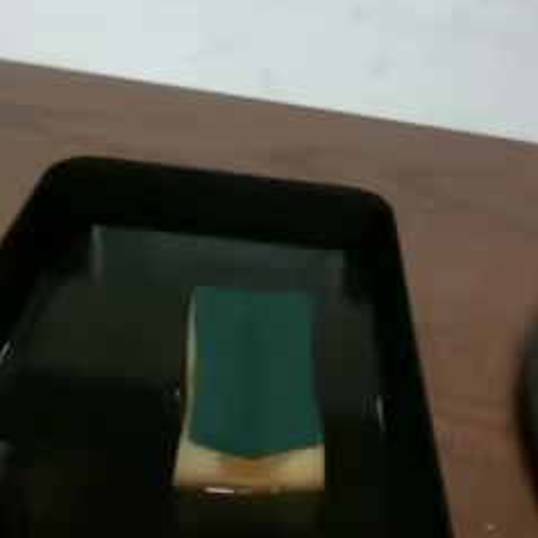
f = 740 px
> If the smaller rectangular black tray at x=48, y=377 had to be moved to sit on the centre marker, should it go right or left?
right
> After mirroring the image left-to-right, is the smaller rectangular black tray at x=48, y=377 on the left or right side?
right
